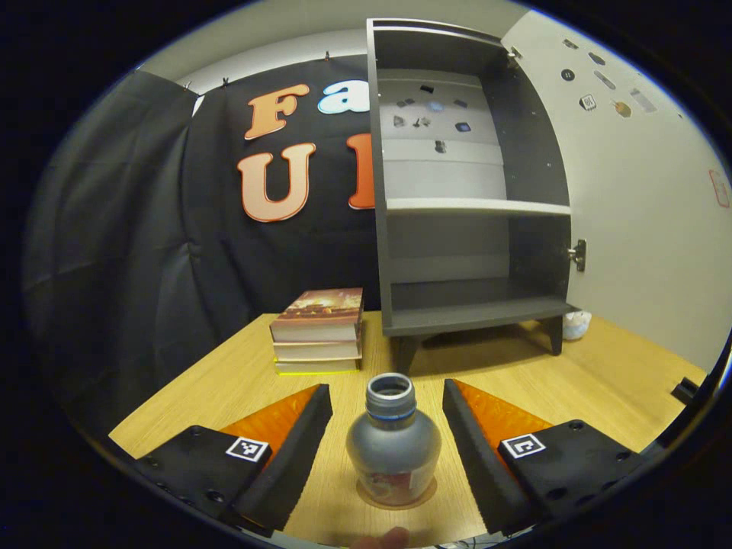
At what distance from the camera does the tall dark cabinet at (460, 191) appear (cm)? 62.2 cm.
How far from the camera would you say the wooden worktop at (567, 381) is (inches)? 11.4 in.
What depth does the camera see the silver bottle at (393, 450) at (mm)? 112 mm.
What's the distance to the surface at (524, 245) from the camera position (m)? 0.528 m.
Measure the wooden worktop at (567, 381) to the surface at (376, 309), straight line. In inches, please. 27.2 in.
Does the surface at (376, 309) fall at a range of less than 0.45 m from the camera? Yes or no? No.
